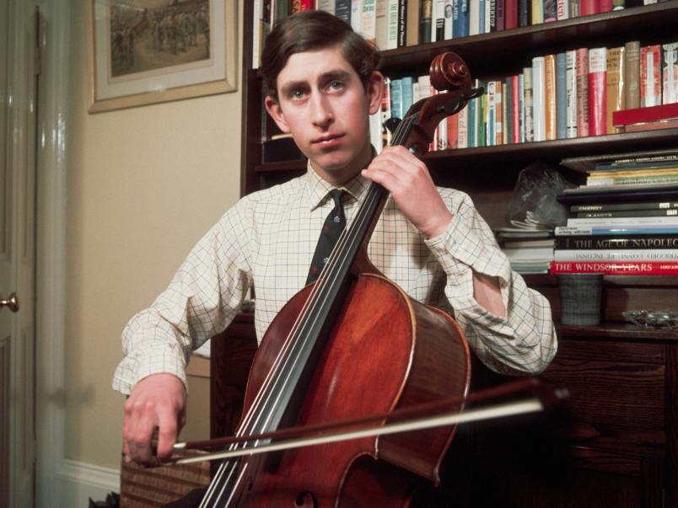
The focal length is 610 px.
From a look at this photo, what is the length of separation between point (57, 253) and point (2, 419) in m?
0.67

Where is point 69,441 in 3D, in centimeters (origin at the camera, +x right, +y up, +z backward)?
(-103, -72, -232)

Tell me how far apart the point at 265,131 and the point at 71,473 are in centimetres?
152

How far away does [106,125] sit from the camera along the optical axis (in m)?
2.25

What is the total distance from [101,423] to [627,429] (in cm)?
183

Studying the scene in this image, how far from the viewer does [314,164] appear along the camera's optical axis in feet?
3.73

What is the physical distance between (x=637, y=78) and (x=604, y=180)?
0.75 feet

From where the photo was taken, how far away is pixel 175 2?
2064mm

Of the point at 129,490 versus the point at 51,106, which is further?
the point at 51,106

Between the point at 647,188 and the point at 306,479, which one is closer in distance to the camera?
the point at 306,479

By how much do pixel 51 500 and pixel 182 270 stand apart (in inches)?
66.5

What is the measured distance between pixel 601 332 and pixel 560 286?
0.16m

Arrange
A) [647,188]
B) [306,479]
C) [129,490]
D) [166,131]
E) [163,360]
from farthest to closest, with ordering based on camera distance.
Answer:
[166,131] > [129,490] > [647,188] > [163,360] > [306,479]

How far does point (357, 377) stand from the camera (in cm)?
75

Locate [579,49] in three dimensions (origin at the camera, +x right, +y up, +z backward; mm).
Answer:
(550, 468, -1389)

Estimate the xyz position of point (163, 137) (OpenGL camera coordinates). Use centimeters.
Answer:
(-62, 41, -213)

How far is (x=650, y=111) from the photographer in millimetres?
1256

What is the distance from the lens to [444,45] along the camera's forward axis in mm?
1448

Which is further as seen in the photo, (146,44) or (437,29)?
(146,44)

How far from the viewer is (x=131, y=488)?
5.91 feet

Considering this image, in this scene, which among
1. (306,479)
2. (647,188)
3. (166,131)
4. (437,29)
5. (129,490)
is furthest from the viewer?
(166,131)

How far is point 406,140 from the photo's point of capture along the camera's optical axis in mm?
992

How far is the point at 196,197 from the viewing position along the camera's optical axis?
2065mm
